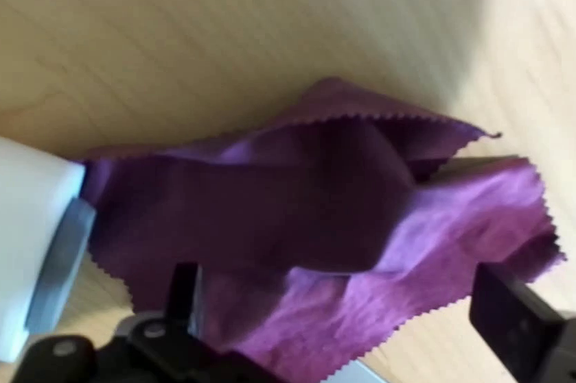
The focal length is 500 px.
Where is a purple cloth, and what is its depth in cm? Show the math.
Position in the image: (339, 245)
Edges: (132, 296), (526, 161)
Size in pixels = sqrt((526 - 132)^2 + (296 - 161)^2) = 416 px
Physical size: about 15.3 cm
Distance from the camera = focal length * physical size / size in pixels = 500 * 15.3 / 416 = 18.4 cm
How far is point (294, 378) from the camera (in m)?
0.221
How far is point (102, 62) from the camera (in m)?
0.158
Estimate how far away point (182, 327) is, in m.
0.121
